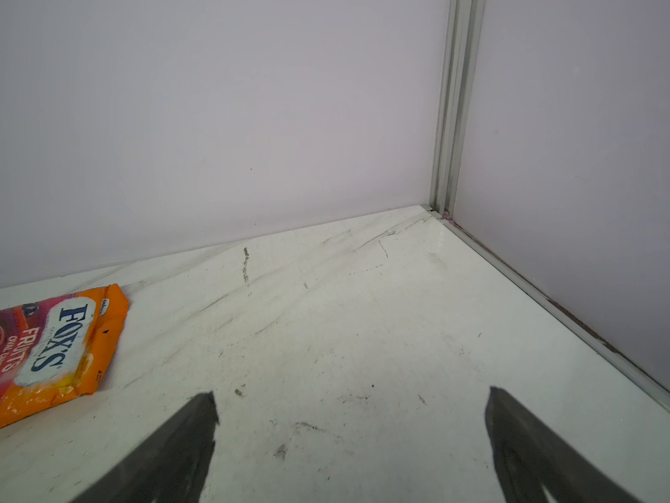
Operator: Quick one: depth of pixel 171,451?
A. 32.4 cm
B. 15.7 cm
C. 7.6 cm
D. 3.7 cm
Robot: C
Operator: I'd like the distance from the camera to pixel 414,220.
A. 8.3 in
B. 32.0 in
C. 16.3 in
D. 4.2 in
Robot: C
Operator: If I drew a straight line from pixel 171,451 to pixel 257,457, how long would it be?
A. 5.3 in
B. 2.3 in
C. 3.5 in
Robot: A
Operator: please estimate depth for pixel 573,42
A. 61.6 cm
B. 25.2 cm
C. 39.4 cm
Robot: B
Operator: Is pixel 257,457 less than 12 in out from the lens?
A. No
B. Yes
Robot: B
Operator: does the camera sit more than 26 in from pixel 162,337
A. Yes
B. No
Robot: B
